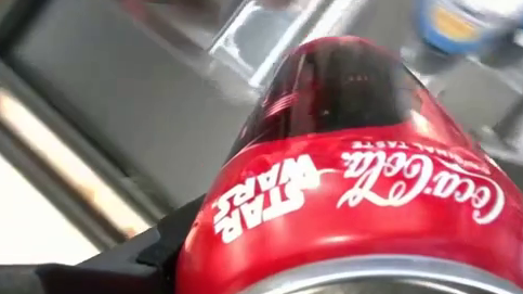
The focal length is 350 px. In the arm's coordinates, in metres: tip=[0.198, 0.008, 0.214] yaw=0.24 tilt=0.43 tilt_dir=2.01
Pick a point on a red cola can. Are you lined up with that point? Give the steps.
Red cola can: at (362, 191)
Going straight down, the gripper lands at: (343, 201)
Gap right in the image ~ 0.004 m
Gap up in the image ~ 0.007 m
Image right, in the arm's axes = (cos(yaw), sin(yaw)) = (cos(0.24), sin(0.24)) = (0.971, 0.238)
Image up, in the arm's axes = (-sin(yaw), cos(yaw)) = (-0.238, 0.971)
Move = gap right * image right + gap up * image up = 0.004 * (0.971, 0.238) + 0.007 * (-0.238, 0.971) = (0.002, 0.008) m
Goal = tip + move = (0.198, 0.008) + (0.002, 0.008) = (0.200, 0.016) m
Length of the move = sqrt(0.002**2 + 0.008**2) = 0.008 m
Lined up (within 0.02 m)? 0.008 < 0.02, so yes
